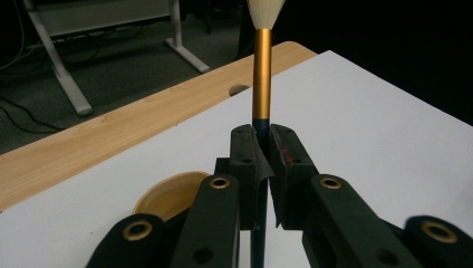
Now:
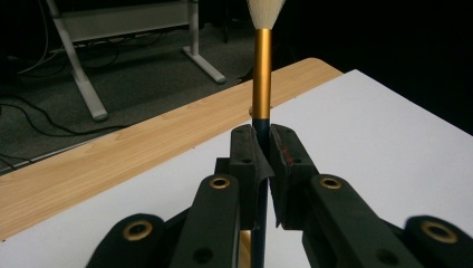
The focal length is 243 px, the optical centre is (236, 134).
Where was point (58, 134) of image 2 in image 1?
[42, 131]
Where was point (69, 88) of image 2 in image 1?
[51, 84]
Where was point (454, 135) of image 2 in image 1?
[416, 106]
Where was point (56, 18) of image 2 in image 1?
[31, 11]
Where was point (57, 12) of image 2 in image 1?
[32, 6]
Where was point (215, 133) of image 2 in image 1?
[197, 112]
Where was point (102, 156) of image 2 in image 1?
[89, 137]
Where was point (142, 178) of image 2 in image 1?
[128, 153]
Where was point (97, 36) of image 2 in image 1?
[76, 29]
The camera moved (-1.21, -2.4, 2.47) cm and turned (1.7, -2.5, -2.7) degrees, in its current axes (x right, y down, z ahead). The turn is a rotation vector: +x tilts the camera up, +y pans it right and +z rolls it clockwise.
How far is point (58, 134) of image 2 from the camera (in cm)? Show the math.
Match in image 1: (42, 131)
Lens distortion: small
Corrected for the turn = (42, 131) rotated by (-1.7, 2.5, 2.7) degrees = (59, 130)
Disparity in y = 130 - 134 = -4 px, too small to triangulate
Depth by eye ≈ 117.0 cm
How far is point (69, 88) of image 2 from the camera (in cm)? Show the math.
Match in image 1: (51, 84)
Lens distortion: small
Corrected for the turn = (51, 84) rotated by (-1.7, 2.5, 2.7) degrees = (71, 85)
Disparity in y = 85 - 88 = -3 px, too small to triangulate
Depth by eye ≈ 140.3 cm
